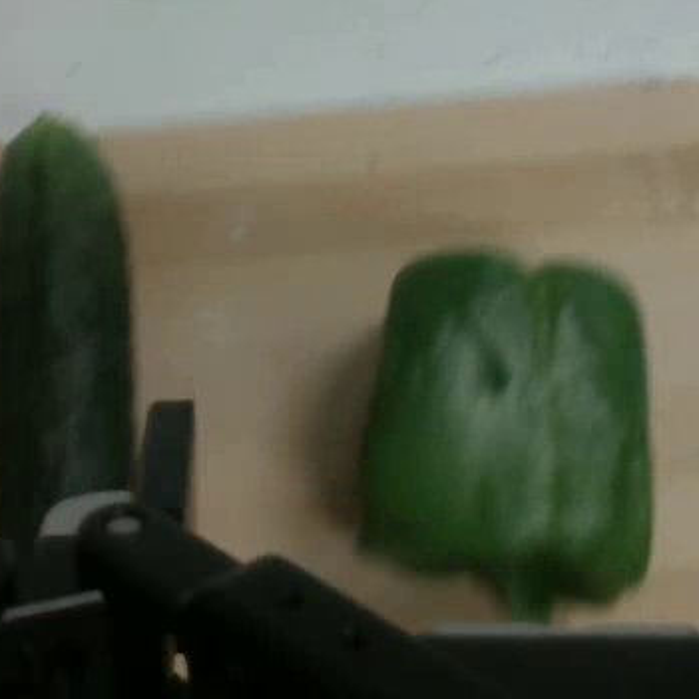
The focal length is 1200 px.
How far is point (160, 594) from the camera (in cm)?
11.9
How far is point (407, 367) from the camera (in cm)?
26.8
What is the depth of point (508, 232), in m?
0.34
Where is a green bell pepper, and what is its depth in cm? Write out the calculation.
Location: (506, 455)
Edge pixels: (501, 594), (522, 270)
Span in the image = √((522 - 501)² + (594 - 270)²) = 325 px
Real span ≈ 7.4 cm
Depth = focal length × real span / span in the image = 1200 × 7.4 / 325 = 27.3 cm
